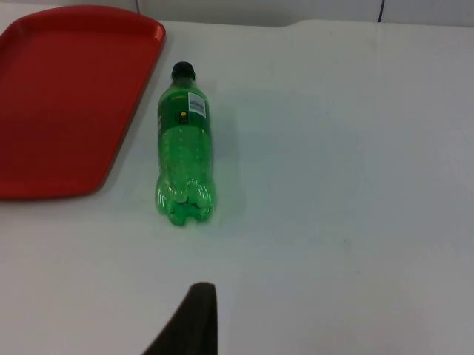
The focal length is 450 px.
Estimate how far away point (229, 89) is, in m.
0.622
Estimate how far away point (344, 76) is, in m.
0.629
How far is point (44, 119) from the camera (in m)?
0.594
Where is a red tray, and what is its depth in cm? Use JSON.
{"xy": [78, 63], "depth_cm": 67.2}
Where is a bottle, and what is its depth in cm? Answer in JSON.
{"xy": [185, 194], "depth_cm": 46.4}
